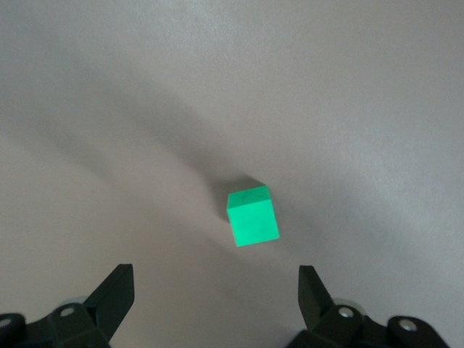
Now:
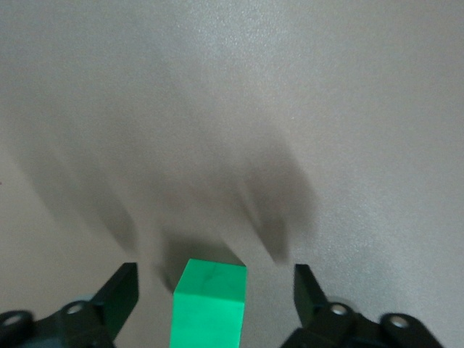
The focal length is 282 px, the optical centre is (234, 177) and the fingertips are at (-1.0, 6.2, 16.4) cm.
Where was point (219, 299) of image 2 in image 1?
[255, 202]
